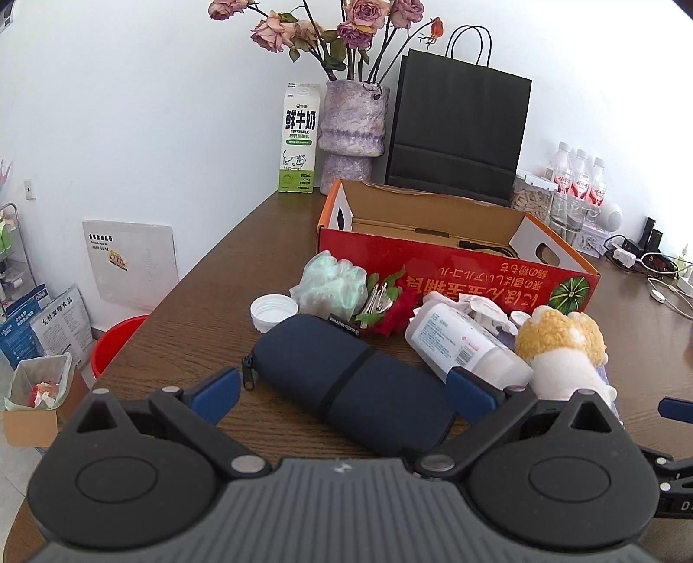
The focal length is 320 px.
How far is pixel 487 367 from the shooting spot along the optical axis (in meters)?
0.176

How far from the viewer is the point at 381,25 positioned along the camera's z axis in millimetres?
396

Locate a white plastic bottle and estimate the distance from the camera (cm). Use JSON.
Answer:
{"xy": [463, 341], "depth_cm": 19.4}

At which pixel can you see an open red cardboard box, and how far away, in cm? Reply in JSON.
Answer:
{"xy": [455, 277], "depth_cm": 30.2}

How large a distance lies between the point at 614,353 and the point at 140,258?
116.3cm

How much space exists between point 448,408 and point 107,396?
179 mm

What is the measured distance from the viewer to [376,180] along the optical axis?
0.683m

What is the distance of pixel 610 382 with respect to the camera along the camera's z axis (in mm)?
240

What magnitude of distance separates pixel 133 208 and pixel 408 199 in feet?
2.653

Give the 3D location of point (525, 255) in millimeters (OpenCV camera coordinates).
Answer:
(289, -56, 457)

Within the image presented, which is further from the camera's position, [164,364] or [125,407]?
[164,364]

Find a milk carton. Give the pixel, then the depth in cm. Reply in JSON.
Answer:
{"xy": [299, 138], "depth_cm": 58.8}

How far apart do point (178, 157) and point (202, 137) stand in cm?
9.2

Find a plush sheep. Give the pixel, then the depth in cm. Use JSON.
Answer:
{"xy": [558, 346], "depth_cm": 20.2}

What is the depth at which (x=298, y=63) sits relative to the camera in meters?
0.585

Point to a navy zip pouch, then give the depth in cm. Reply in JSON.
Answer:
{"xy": [351, 381], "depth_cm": 19.1}

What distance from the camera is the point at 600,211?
612 mm

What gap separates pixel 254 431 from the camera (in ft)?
0.605

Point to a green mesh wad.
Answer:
[331,284]

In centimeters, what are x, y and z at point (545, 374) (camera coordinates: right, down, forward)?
(14.5, 6.1, 19.6)

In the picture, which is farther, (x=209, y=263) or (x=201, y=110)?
(x=201, y=110)

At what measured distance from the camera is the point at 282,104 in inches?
25.10

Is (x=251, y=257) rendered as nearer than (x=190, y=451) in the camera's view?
No
